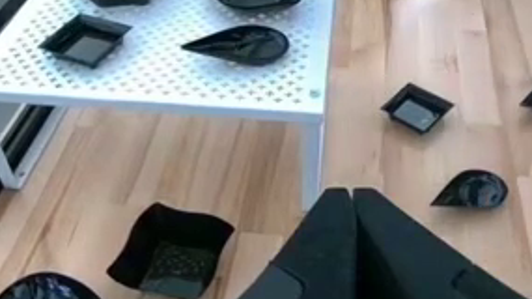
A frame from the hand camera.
(1) How far from the camera would you say the glossy black dish at pixel <168, 258> is?
Solution: 53 centimeters
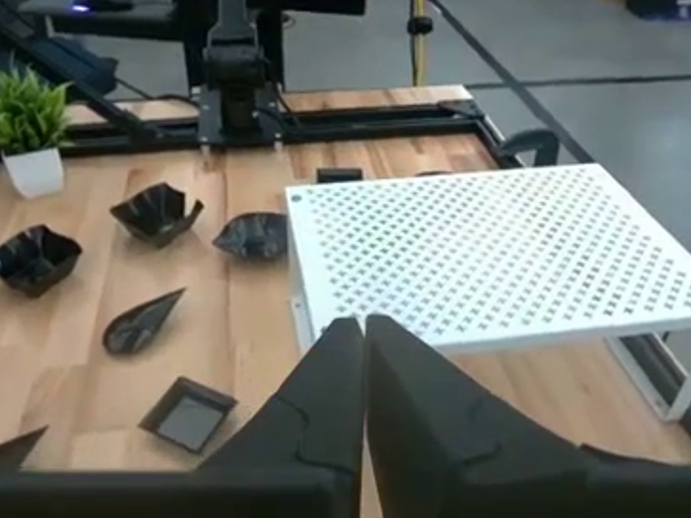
(2) How far from the camera would you say the black square-ish plate at pixel <189, 412> is?
Solution: 53 centimeters
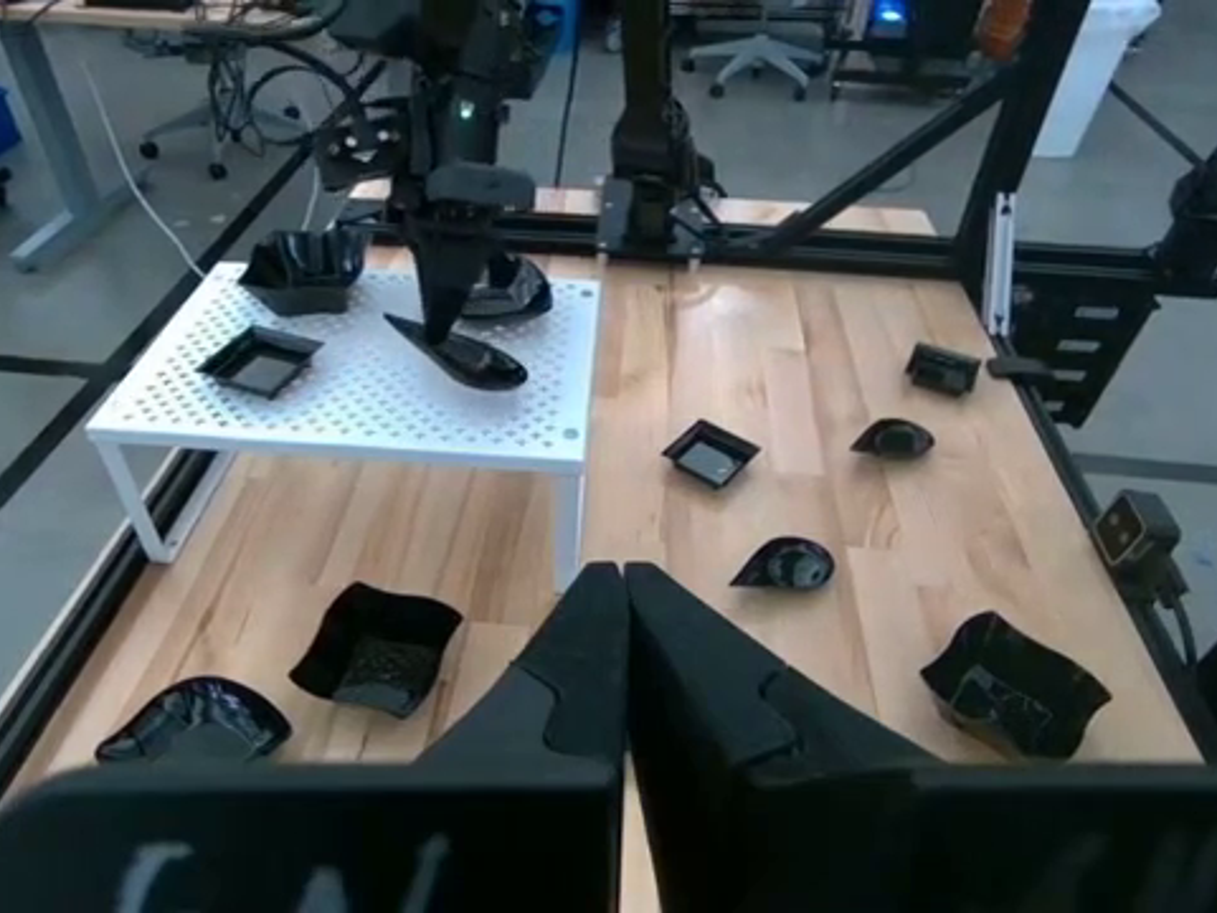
(3) How far from the camera would you say the small black plate at pixel <711, 455> is?
Solution: 70 centimeters
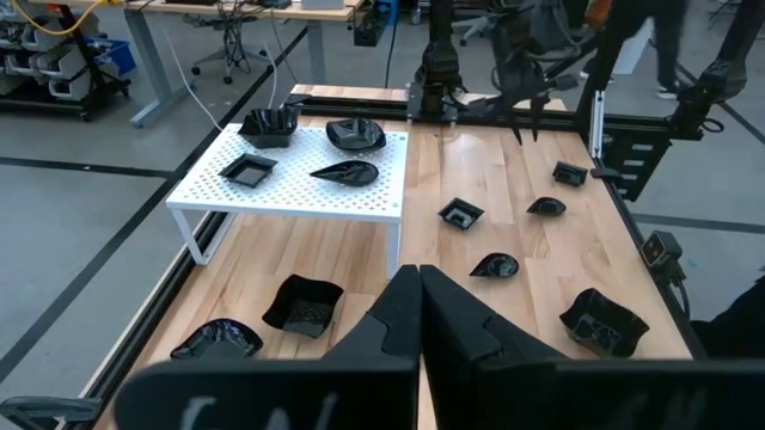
(4) How far from the camera would you say the glossy black dish at pixel <301, 311> is?
Solution: 53 centimeters
